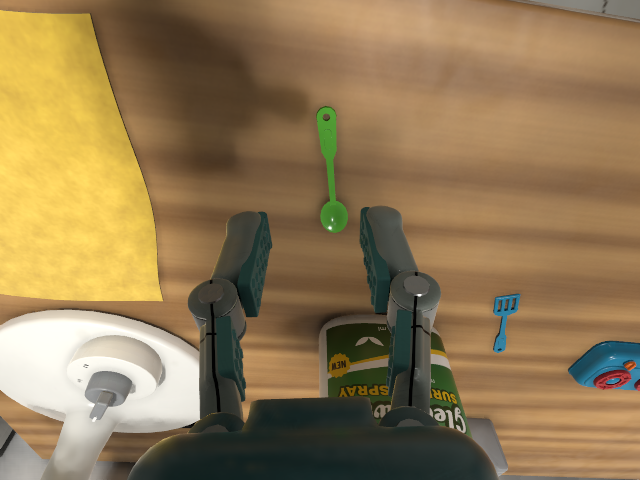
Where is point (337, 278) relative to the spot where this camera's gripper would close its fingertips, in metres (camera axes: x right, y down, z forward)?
(0.015, 0.028, 0.156)

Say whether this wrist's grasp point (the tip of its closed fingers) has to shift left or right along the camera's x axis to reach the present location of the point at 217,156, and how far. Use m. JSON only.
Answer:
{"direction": "left", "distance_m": 0.058}

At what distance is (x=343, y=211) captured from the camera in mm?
230

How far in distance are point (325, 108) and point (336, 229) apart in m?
0.079

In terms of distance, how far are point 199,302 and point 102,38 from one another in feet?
0.499

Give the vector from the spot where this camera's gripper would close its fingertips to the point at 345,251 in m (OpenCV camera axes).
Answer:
(0.020, 0.006, 0.138)

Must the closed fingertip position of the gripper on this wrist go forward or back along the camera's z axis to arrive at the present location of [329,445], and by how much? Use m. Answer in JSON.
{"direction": "back", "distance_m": 0.066}

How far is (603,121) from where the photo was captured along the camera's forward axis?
7.81 inches

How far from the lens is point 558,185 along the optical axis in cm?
22.5

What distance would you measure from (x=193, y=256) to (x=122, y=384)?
12.6 centimetres

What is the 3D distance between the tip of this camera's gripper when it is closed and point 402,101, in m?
0.112

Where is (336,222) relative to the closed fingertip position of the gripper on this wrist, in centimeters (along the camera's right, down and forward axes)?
(1.3, -1.3, 11.8)

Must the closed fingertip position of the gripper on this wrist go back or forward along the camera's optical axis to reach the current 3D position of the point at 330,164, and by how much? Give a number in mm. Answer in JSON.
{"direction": "forward", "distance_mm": 89}

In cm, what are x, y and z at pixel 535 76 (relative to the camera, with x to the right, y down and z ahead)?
(10.9, -8.3, 18.3)

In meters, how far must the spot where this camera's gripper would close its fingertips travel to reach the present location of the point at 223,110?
0.112

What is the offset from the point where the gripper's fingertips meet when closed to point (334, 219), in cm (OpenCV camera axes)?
(1.1, -1.5, 11.7)

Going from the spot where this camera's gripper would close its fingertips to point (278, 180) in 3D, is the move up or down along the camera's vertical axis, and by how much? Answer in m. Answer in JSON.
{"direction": "up", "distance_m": 0.038}

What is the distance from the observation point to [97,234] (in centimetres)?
24.4

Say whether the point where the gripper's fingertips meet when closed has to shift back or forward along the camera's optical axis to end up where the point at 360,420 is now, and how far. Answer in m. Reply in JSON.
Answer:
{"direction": "back", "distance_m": 0.060}

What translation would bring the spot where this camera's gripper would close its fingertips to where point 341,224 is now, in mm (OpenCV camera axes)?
(16, -12, 117)
